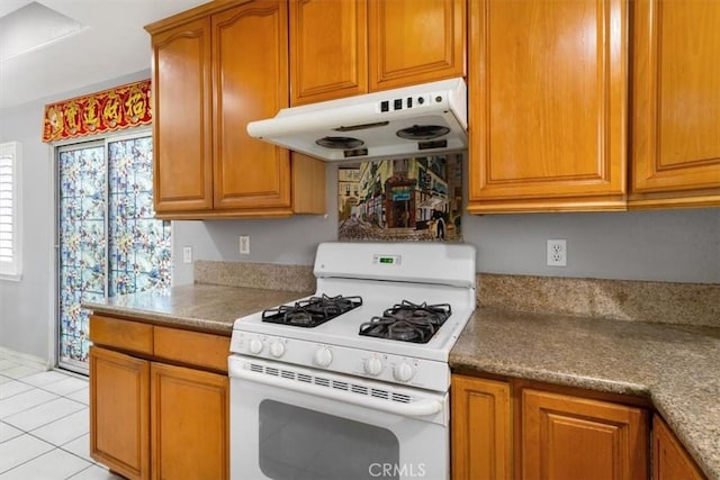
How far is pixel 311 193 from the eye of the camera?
1986mm

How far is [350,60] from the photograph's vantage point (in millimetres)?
1641

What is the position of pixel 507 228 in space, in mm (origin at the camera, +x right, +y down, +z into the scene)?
(640, -49, 1698)

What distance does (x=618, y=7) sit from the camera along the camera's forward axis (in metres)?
1.25

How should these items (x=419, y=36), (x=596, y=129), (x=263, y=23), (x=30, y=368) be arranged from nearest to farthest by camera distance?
(x=596, y=129) → (x=419, y=36) → (x=263, y=23) → (x=30, y=368)

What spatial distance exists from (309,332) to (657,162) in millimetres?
1202

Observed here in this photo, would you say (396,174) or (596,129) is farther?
(396,174)

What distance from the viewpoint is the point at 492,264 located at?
1729 millimetres

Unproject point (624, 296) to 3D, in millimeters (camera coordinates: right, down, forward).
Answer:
(1015, 215, 1505)

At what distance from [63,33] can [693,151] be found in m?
3.13

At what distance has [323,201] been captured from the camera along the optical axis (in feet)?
6.84

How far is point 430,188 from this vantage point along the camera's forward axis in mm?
1830

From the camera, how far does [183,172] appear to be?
2.12 meters

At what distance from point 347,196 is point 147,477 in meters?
1.58

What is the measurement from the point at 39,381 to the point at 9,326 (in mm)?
1009

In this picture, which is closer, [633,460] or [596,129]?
[633,460]

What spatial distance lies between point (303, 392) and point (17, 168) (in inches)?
159

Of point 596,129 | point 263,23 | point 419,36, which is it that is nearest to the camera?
point 596,129

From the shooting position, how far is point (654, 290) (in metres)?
1.46

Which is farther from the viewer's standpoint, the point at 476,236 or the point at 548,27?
the point at 476,236

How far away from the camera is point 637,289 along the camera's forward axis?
58.6 inches

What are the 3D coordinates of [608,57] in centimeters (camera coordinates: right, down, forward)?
(79, -58, 126)

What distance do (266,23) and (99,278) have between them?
2645mm
